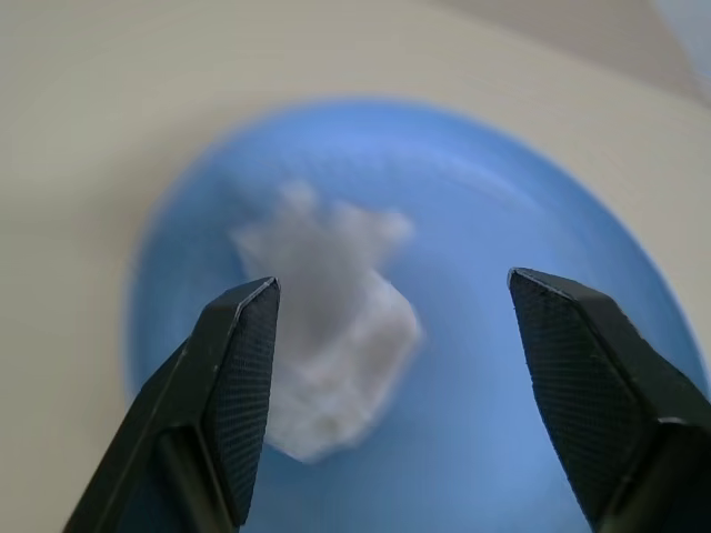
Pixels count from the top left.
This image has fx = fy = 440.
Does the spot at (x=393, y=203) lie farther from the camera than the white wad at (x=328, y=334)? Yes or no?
Yes
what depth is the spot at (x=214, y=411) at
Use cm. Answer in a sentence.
The camera sees the spot at (x=214, y=411) at a depth of 6.1cm.
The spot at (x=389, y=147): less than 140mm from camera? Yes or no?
No
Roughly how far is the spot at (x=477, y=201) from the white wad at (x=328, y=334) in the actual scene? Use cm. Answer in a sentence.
distance from the spot at (x=477, y=201) to the white wad at (x=328, y=334) is roughly 11.2cm
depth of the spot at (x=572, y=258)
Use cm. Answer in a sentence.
From the lens, the spot at (x=572, y=258) is about 20.9cm away.
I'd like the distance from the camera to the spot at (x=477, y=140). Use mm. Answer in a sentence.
The distance from the camera to the spot at (x=477, y=140) is 218mm.
